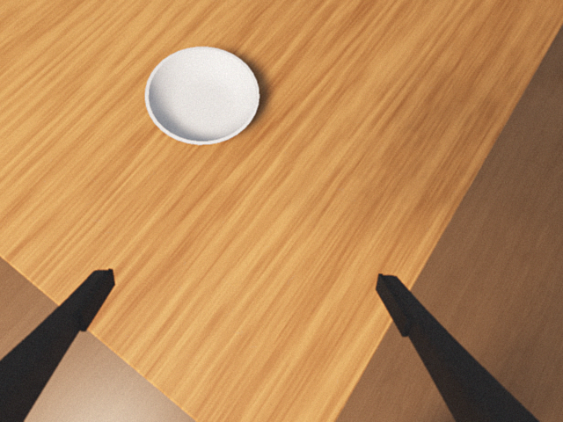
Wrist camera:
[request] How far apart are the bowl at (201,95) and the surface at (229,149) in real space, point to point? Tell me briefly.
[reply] My estimate is 6.5 centimetres.
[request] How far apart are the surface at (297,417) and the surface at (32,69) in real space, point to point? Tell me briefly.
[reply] My estimate is 41.4 centimetres.
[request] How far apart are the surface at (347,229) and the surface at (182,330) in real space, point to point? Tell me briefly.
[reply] My estimate is 17.4 centimetres.
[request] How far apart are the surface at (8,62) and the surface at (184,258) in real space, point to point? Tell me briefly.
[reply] My estimate is 27.7 centimetres.
